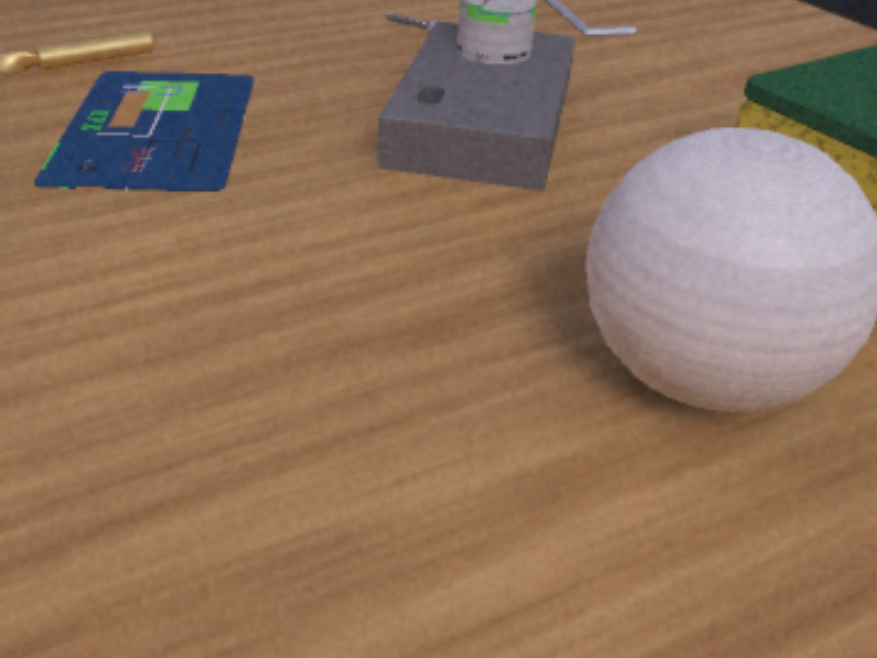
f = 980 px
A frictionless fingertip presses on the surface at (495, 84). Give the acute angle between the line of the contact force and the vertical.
0°.
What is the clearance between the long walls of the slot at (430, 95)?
8 millimeters.
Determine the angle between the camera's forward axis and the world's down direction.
54°.
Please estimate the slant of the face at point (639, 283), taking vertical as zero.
13°.
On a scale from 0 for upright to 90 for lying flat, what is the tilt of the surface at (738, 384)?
17°.
